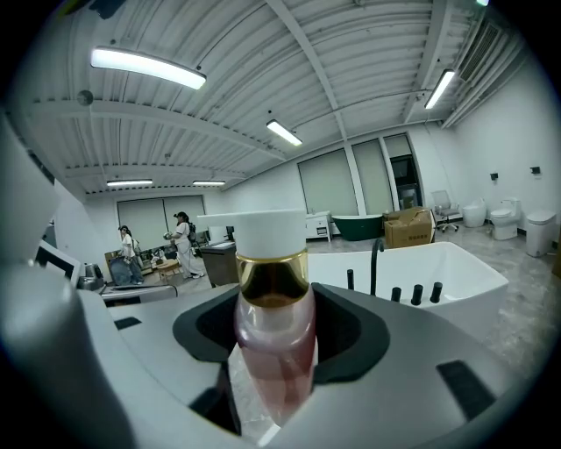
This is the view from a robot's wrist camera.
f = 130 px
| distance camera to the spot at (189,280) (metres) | 2.509 |
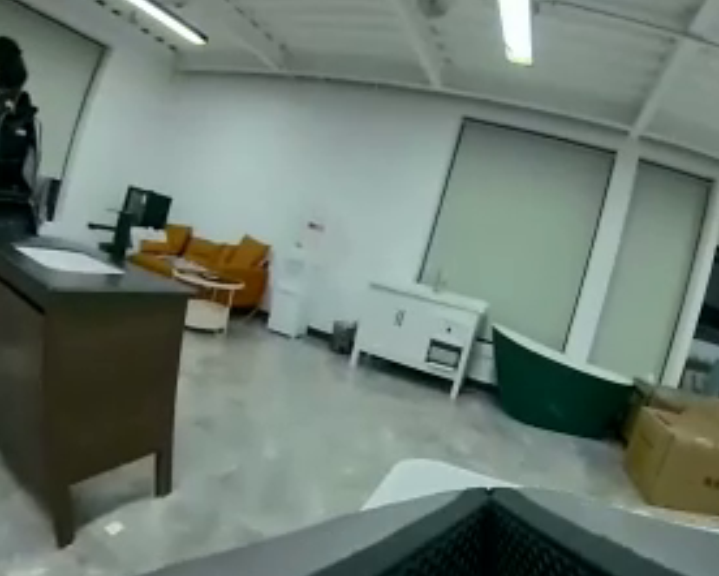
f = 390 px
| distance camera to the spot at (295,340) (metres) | 3.848 |
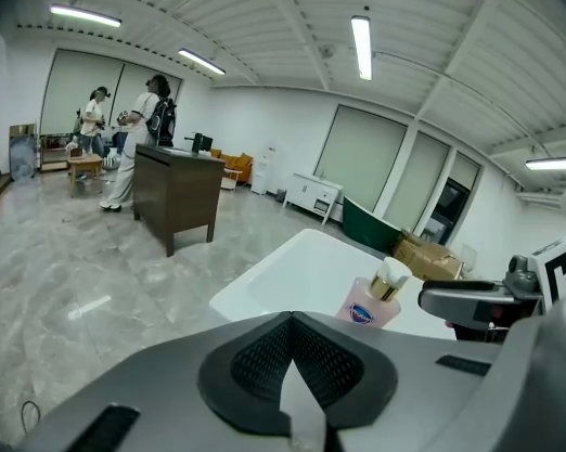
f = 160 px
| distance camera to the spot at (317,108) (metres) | 3.267 |
